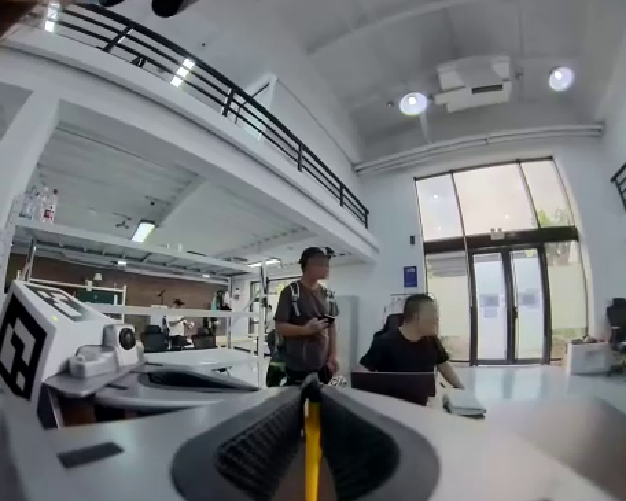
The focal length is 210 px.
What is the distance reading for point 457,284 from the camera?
3.612 metres

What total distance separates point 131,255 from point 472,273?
16.983 ft

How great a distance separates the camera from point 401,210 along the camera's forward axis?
434.6 centimetres

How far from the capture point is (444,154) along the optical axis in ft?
13.355

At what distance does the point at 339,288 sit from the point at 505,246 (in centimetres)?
361.2

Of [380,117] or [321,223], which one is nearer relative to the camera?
[321,223]

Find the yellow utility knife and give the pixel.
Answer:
[312, 457]

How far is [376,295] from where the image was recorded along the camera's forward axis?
4117mm

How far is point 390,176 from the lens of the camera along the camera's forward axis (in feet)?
15.401

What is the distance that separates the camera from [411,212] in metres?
4.231

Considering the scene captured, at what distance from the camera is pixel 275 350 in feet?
4.592

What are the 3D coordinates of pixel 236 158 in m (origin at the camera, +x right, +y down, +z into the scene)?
(-0.678, -0.840, 1.771)

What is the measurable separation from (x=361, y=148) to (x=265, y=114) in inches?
118.51

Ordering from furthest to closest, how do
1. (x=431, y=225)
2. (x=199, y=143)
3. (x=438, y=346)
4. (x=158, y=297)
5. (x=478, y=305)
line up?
(x=158, y=297) > (x=431, y=225) > (x=478, y=305) > (x=199, y=143) > (x=438, y=346)

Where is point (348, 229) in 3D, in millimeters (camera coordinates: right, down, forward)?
(548, -329, 3254)

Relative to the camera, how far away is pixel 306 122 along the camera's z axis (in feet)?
11.451

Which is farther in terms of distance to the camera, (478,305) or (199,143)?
(478,305)

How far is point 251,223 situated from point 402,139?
4.072 m
